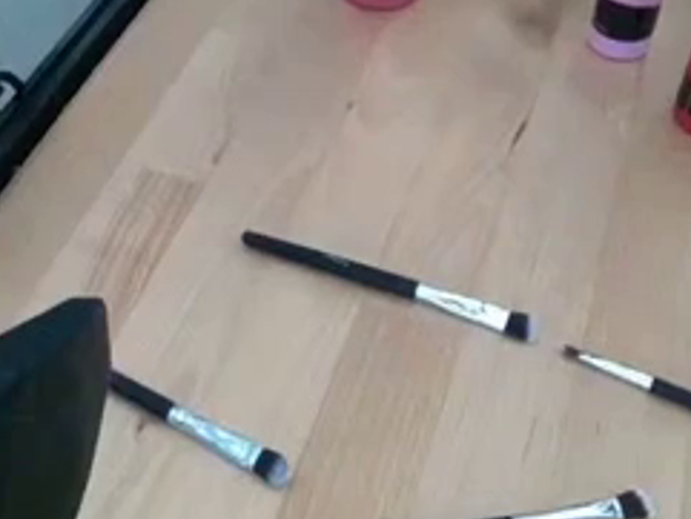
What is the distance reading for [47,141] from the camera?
1.556 ft

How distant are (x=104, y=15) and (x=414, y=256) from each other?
0.806 feet

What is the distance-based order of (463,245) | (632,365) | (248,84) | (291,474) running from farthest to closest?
1. (248,84)
2. (463,245)
3. (632,365)
4. (291,474)

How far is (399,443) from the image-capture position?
0.371 metres

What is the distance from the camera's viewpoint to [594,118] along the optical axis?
0.477 meters

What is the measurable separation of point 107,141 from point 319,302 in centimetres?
15.0

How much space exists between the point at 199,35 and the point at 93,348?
0.447 metres

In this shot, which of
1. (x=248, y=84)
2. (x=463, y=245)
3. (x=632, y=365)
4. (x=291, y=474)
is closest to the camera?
(x=291, y=474)

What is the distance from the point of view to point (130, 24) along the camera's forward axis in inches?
21.01

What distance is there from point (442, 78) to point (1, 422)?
0.440 metres

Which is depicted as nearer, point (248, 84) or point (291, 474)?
point (291, 474)

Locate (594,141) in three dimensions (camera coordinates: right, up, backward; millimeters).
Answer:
(125, 60, -467)

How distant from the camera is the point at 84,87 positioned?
499 millimetres

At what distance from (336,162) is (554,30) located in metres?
0.158

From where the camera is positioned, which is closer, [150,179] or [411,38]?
[150,179]

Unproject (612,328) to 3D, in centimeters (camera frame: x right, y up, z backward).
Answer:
(11.3, -2.9, -40.1)

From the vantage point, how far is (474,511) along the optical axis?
0.355 metres

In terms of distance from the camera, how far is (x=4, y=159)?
0.462m

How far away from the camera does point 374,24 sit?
1.721ft

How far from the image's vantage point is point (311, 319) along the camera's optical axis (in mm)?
406

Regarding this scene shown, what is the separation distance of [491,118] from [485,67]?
39 mm

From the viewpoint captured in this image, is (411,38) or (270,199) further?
(411,38)

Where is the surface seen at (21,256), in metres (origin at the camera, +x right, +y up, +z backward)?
(-0.150, 0.002, -0.429)
